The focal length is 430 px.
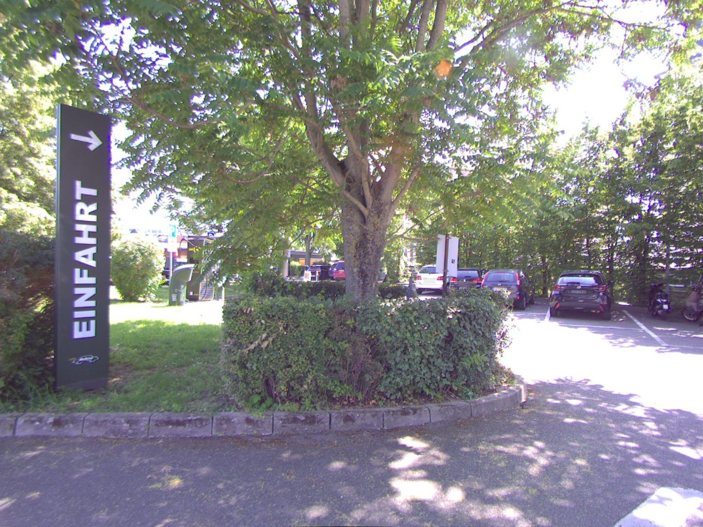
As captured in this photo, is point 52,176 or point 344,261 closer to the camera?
point 52,176

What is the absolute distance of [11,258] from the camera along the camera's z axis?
174 inches

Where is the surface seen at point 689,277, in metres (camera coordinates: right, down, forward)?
(10.89, 0.45, 14.08)

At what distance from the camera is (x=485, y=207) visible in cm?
672

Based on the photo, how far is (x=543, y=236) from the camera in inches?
759

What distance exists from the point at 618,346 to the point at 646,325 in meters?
3.84

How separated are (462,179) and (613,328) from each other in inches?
321

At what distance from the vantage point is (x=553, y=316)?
43.5 ft

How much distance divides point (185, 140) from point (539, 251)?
1889 cm

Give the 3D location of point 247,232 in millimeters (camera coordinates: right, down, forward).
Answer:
(-2162, -622, 8978)

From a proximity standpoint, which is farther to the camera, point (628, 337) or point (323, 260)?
point (323, 260)

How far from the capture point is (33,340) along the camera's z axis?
169 inches

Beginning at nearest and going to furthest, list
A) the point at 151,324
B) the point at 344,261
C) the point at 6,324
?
the point at 6,324, the point at 344,261, the point at 151,324

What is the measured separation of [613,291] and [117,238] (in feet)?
60.2

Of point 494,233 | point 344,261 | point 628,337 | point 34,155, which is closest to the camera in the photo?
point 344,261

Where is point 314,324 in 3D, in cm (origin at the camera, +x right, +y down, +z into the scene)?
(-34, 53, 392)

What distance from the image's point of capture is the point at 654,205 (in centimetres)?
1613

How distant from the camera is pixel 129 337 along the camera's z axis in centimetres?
718

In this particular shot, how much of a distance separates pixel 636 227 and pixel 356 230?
36.0ft

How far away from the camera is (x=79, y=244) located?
450 cm

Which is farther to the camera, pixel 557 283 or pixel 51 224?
pixel 557 283

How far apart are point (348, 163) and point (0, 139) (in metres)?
12.6

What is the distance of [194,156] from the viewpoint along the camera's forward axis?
4.25 m
